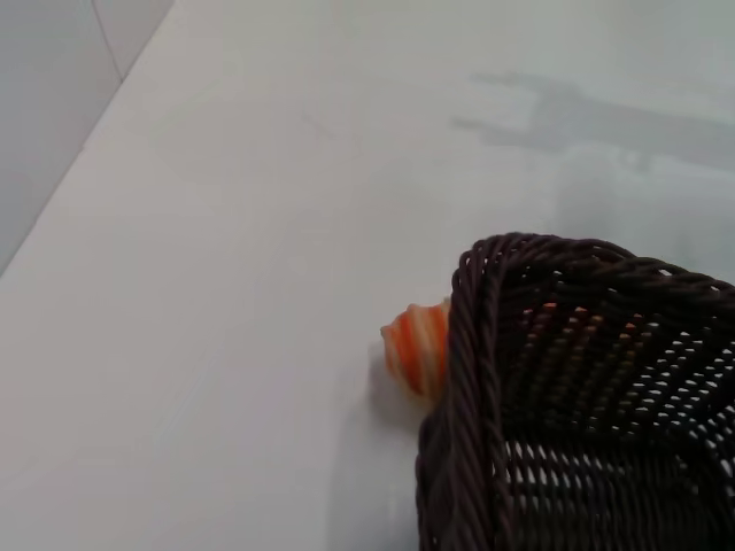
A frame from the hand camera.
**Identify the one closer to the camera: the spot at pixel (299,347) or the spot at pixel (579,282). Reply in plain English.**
The spot at pixel (579,282) is nearer the lens.

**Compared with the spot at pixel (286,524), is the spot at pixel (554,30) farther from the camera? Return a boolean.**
true

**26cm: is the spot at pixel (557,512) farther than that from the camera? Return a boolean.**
true

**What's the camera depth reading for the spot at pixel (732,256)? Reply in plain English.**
I'd estimate 49.8cm.

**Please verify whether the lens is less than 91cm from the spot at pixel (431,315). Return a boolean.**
true

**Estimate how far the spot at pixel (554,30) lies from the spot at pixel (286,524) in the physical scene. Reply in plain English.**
Somewhere around 52.1cm.

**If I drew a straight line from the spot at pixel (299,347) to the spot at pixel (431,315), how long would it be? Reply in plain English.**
Just about 9.1cm.

